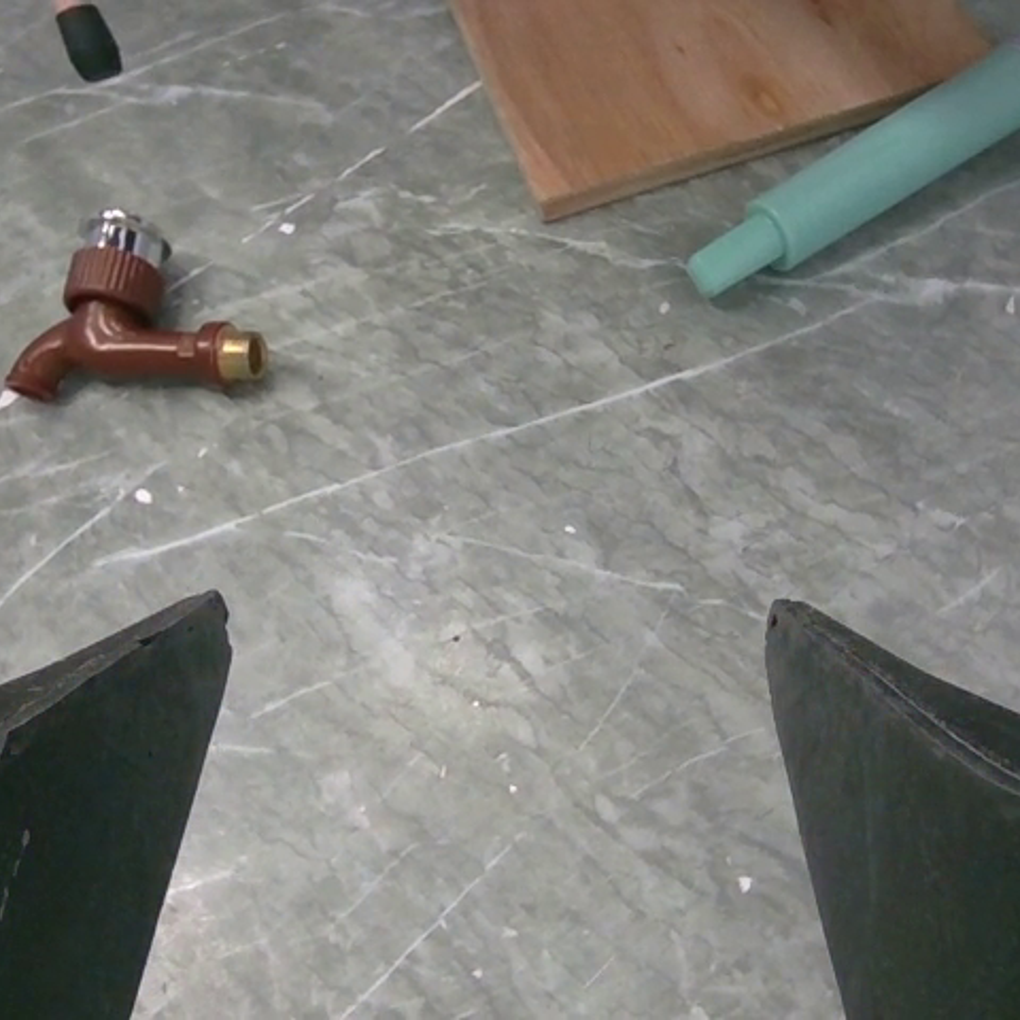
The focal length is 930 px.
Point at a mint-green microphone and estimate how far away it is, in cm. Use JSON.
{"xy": [789, 222], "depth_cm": 36.7}
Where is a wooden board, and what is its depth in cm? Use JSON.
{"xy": [651, 90], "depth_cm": 42.5}
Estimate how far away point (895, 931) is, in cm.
9.7
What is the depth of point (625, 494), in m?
0.351
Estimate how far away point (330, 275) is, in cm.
41.1
